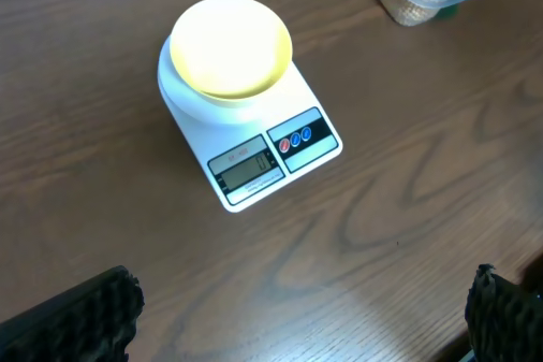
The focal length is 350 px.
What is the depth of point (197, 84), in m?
0.362
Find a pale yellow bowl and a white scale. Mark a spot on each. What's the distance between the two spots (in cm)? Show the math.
Pale yellow bowl: pixel (230, 43), depth ≈ 38.2 cm
White scale: pixel (260, 148), depth ≈ 38.2 cm
Difference across the image ≈ 12.0 cm
Depth difference = 38.2 − 38.2 = 0.0 cm
Distance = √(difference across the image² + depth difference²) = √(12.0² + 0.0²) = 12.0 cm
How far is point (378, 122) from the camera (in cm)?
43.6
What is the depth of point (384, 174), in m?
0.418
